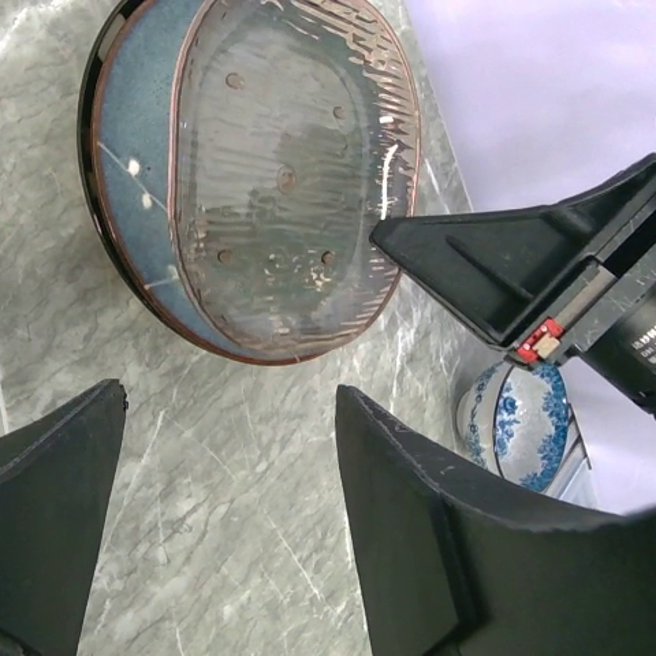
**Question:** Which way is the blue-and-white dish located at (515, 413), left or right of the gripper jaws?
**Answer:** Right

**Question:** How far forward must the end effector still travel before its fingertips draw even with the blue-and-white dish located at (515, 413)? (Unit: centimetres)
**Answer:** 17.3 centimetres

